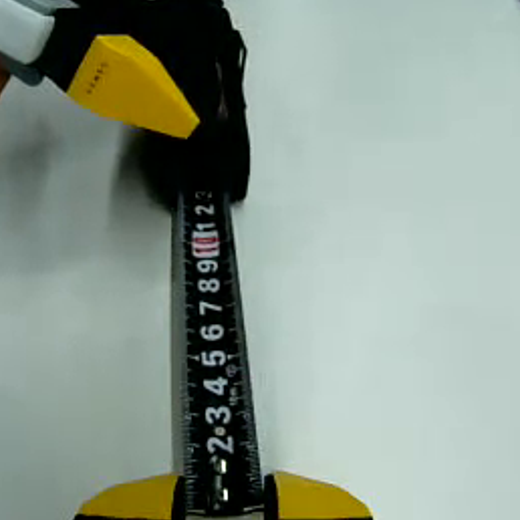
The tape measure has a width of 0.8 inches.
